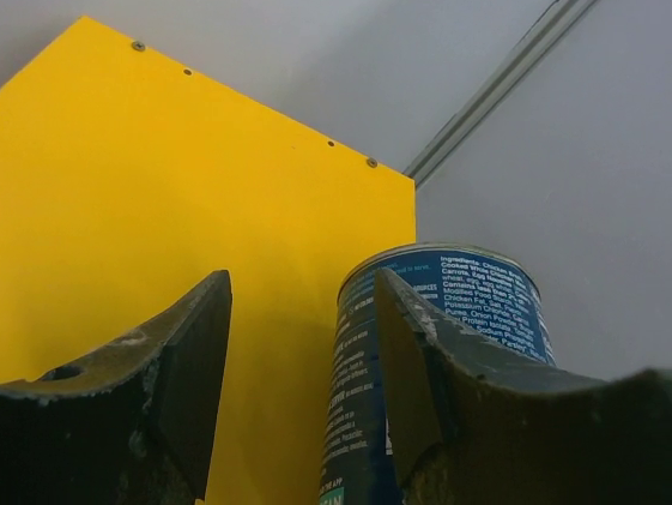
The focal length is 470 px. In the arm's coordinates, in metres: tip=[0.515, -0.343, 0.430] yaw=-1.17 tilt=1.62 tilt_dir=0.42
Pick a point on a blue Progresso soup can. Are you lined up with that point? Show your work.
Blue Progresso soup can: pixel (474, 283)
Where the gripper would land if lowered straight down: (230, 362)
Offset right in the image: about 0.058 m
Offset up in the image: about 0.004 m
Image right, in the arm's axes = (cos(yaw), sin(yaw)) = (cos(-1.17), sin(-1.17)) = (0.390, -0.921)
Image up, in the arm's axes = (-sin(yaw), cos(yaw)) = (0.921, 0.390)
Move = offset right * image right + offset up * image up = 0.058 * (0.390, -0.921) + 0.004 * (0.921, 0.390) = (0.026, -0.052) m
New position = tip + move = (0.515, -0.343) + (0.026, -0.052) = (0.541, -0.395) m
Distance to move = sqrt(0.026^2 + (-0.052)^2) = 0.058 m
Lined up (within 0.02 m)? 0.058 >= 0.02, so no
